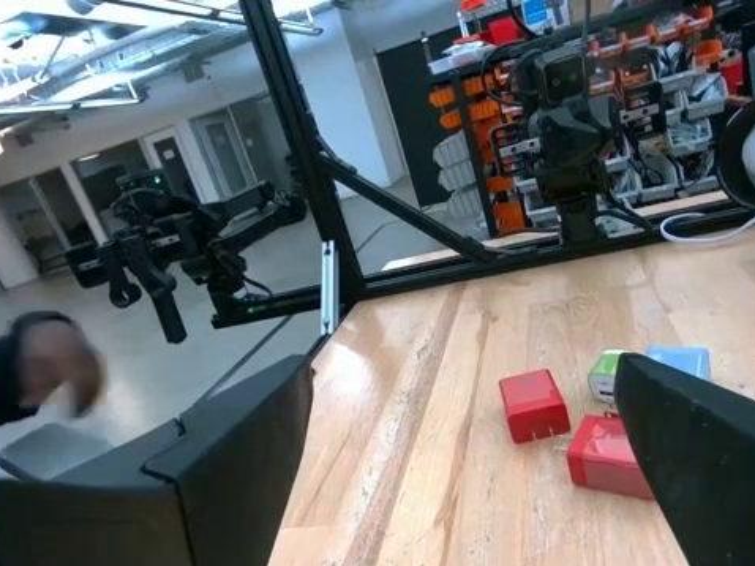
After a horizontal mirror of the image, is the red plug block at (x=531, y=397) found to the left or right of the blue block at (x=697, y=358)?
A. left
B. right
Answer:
B.
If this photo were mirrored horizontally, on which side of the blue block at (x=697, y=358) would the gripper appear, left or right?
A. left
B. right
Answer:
B.
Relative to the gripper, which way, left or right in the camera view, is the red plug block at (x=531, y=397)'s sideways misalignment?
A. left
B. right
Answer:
B.
